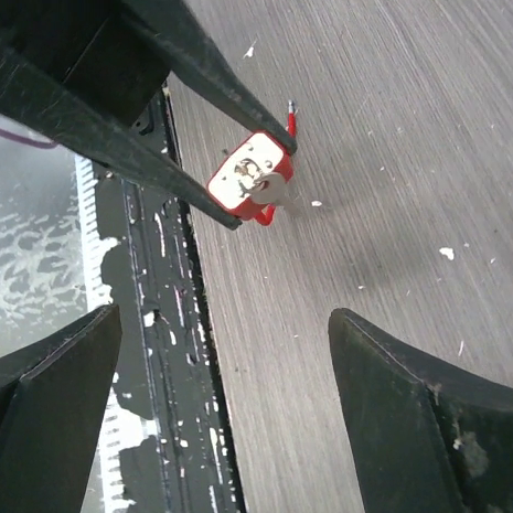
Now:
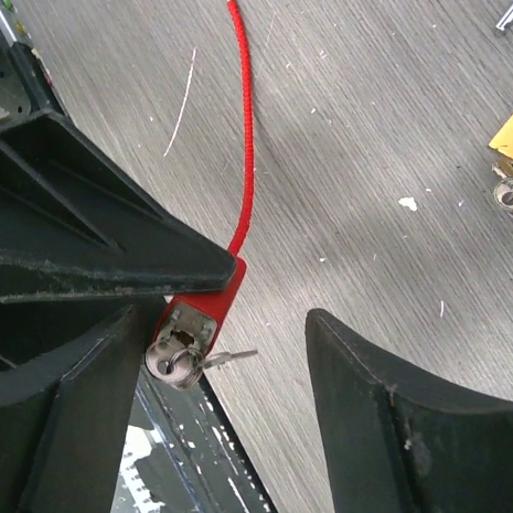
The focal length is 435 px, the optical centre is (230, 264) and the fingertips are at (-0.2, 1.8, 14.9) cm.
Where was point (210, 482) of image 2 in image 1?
[189, 488]
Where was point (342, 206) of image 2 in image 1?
[389, 246]
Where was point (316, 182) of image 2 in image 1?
[371, 223]
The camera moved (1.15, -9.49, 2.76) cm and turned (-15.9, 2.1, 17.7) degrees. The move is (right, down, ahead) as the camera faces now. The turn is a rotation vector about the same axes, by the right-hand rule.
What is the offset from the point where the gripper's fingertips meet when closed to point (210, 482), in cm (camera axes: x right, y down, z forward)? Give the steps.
In image 1: (189, 488)
Lens distortion: small
Corrected for the turn = (189, 488) rotated by (15.9, -2.1, -17.7) degrees = (224, 357)
Shift in y = 357 - 482 = -125 px
Pixels from centre = 357 - 264 = 93 px
Depth = (focal length × move down - pixels from centre × move ahead) / shift = (435 × (-9.49) - 93 × 2.76) / (-125) = (-4128.15 - 256.68) / (-125) = -4384.83 / (-125) = 35.1 cm
Right of the camera ≈ -1.6 cm
Down from the camera ≈ 17.8 cm
From the fingertips = (right, down, depth) - fingertips = (-1.6, 17.8, 35.1) - (-0.2, 1.8, 14.9) = (-1.4, 16.0, 20.2) cm
If I closed now, would that point be between the fingertips? no
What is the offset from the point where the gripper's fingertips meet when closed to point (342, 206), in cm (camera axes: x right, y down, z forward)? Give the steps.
In image 1: (389, 246)
Lens distortion: small
Corrected for the turn = (389, 246) rotated by (15.9, -2.1, -17.7) degrees = (348, 74)
Shift in y = 74 - 206 = -132 px
Pixels from centre = 74 - 264 = -190 px
Depth = (focal length × move down - pixels from centre × move ahead) / shift = (435 × (-9.49) - (-190) × 2.76) / (-132) = (-4128.15 - (-524.4)) / (-132) = -3603.75 / (-132) = 27.3 cm
Right of the camera = (x - centre x) × depth / focal length = (342 - 230) × 27.3 / 435 = 7.0 cm
Down from the camera = (y - centre y) × depth / focal length = (206 - 264) × 27.3 / 435 = -3.6 cm
From the fingertips = (right, down, depth) - fingertips = (7.0, -3.6, 27.3) - (-0.2, 1.8, 14.9) = (7.2, -5.4, 12.4) cm
If I closed now, would that point be between the fingertips? no
